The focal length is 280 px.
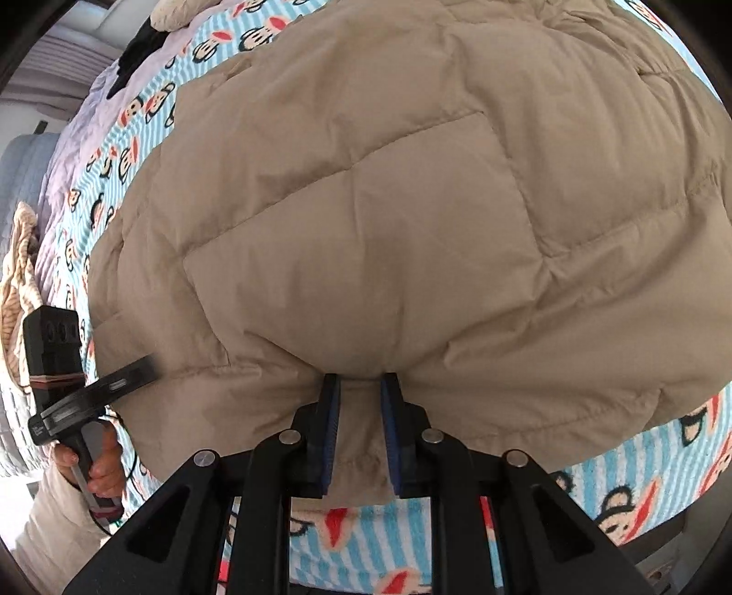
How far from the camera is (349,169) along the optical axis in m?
0.091

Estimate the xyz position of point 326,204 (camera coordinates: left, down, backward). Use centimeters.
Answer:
(1.1, -3.9, -9.5)

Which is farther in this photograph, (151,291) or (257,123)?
(151,291)

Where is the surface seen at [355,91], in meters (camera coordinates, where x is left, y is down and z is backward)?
(0.001, -0.083, -0.082)

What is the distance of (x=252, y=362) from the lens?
0.121 metres

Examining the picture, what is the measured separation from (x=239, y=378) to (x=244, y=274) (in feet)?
0.162

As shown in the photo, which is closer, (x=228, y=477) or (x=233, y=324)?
(x=228, y=477)

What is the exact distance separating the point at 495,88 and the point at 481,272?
0.071m

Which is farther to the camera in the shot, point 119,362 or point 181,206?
point 119,362

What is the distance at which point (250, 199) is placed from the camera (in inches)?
3.97

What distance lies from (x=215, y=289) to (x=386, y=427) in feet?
0.302

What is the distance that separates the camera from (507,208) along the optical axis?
81 mm

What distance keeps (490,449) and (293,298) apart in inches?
4.07

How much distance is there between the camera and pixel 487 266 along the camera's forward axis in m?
0.087

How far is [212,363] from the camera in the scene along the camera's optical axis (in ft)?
0.415

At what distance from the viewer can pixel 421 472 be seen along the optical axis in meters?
0.071

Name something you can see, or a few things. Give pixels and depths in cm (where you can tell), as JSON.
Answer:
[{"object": "striped bedsheet", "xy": [641, 462]}, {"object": "coat", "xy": [389, 206], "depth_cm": 8.9}]

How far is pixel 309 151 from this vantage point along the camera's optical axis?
3.56 inches
